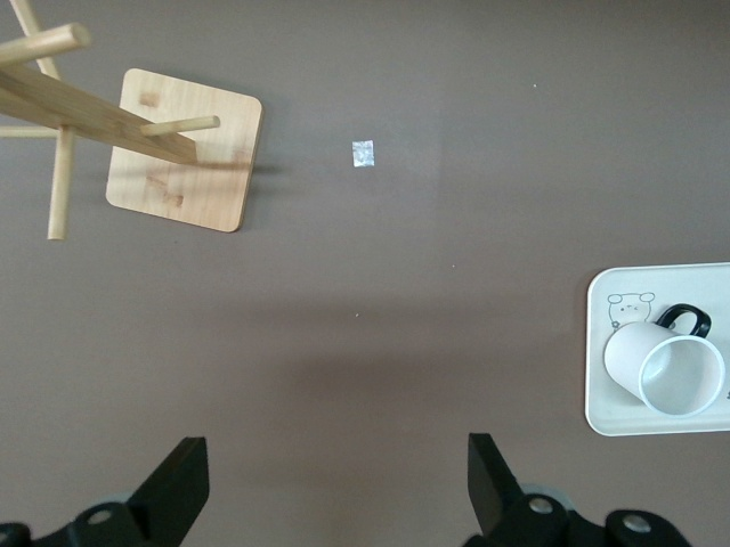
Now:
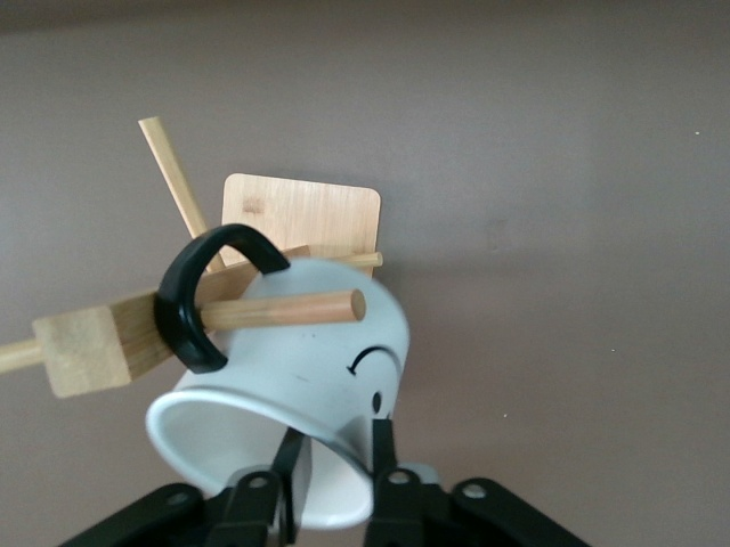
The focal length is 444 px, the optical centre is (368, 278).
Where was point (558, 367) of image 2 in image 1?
[405, 275]
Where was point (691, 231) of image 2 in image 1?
[524, 169]
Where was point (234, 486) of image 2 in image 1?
on the gripper
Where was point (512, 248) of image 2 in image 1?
[374, 166]
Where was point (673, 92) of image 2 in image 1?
[517, 49]
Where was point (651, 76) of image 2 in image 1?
[501, 33]
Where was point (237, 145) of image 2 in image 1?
[141, 44]
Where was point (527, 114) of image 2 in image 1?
[395, 50]
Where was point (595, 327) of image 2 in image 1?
[439, 243]
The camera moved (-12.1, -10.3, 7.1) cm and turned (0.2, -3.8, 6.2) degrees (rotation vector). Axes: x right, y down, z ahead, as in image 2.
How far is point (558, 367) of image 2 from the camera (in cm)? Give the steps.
Same point in image 1: (405, 275)
Lens distortion: small
With the camera's turn undone = (405, 275) rotated by (-0.2, 3.8, -6.2) degrees = (434, 271)
Parallax in x = 434 - 558 = -124 px
Pixels from centre = 434 - 368 = 66 px
Depth = (focal length * move right - pixels from centre * move ahead) / parallax = (444 * (-12.1) - 66 * 7.1) / (-124) = (-5372.4 - 468.6) / (-124) = -5841 / (-124) = 47.1 cm
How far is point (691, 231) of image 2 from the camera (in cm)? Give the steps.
Same point in image 1: (524, 169)
Lens distortion: small
With the camera's turn undone = (524, 169) rotated by (-0.2, 3.8, -6.2) degrees = (545, 150)
Parallax in x = 545 - 691 = -146 px
Pixels from centre = 545 - 368 = 177 px
Depth = (focal length * move right - pixels from centre * move ahead) / parallax = (444 * (-12.1) - 177 * 7.1) / (-146) = (-5372.4 - 1256.7) / (-146) = -6629.1 / (-146) = 45.4 cm
